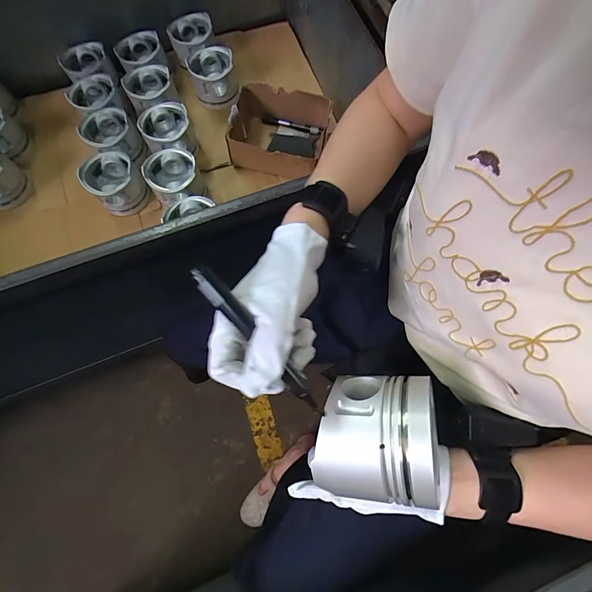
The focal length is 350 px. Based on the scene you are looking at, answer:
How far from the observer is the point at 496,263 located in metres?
0.233

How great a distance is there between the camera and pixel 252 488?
94.8 centimetres

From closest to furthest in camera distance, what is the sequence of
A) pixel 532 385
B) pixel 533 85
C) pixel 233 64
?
pixel 533 85
pixel 532 385
pixel 233 64

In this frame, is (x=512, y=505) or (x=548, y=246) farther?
(x=512, y=505)

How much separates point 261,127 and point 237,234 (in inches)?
17.07

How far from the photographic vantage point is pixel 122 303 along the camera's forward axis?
575mm

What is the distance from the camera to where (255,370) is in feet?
0.752

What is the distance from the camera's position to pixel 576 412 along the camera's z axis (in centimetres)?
21.8

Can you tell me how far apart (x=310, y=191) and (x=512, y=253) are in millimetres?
167

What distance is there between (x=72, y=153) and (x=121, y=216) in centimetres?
25.2

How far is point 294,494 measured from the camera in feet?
1.111

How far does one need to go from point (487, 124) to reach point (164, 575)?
46.45 inches

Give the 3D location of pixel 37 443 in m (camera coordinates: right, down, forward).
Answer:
(-0.722, 0.413, 0.980)

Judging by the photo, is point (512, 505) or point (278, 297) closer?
point (278, 297)

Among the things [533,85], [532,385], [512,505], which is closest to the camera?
[533,85]

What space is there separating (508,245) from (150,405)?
1030mm

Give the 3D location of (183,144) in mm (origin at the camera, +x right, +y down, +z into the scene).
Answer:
(-235, -318, 734)

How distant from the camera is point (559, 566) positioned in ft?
1.074

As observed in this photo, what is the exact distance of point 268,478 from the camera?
3.025ft

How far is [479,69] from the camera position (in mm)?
215

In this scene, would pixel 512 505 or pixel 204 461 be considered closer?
pixel 512 505

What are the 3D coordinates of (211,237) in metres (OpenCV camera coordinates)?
(-0.118, -0.082, 0.486)

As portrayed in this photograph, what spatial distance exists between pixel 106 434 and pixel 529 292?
3.657 feet
